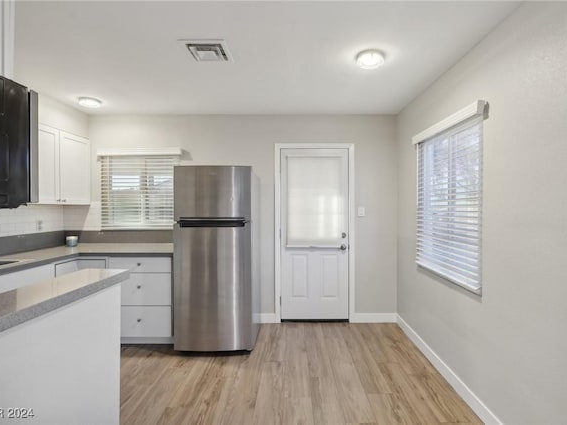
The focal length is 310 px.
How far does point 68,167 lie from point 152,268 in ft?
4.76

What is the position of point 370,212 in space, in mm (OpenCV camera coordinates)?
(1025, 5, 3523)

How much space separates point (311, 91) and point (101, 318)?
240 cm

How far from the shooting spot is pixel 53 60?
230 cm

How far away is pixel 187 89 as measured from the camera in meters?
2.80

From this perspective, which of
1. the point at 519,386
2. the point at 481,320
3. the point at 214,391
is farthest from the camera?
the point at 214,391

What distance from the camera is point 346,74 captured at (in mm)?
2427

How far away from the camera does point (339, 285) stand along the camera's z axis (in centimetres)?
353

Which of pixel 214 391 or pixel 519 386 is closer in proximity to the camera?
pixel 519 386

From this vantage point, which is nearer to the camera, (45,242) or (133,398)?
(133,398)

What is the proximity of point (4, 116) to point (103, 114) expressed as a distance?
2.90 meters

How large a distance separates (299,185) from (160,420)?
97.4 inches

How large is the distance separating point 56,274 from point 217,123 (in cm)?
216

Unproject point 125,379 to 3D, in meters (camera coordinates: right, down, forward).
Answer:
(-1.24, 1.31, 2.45)

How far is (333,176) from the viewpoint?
3534 mm

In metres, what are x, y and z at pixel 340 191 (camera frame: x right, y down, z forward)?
(0.67, -0.25, 3.53)

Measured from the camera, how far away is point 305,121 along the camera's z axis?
3529mm

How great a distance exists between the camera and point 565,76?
130 centimetres

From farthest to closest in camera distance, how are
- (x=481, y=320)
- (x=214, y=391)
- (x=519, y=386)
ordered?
(x=214, y=391), (x=481, y=320), (x=519, y=386)

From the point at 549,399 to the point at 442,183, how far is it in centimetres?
154

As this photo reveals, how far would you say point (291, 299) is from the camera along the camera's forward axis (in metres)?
3.56

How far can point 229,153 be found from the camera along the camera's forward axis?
141 inches

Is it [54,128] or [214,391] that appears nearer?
[214,391]
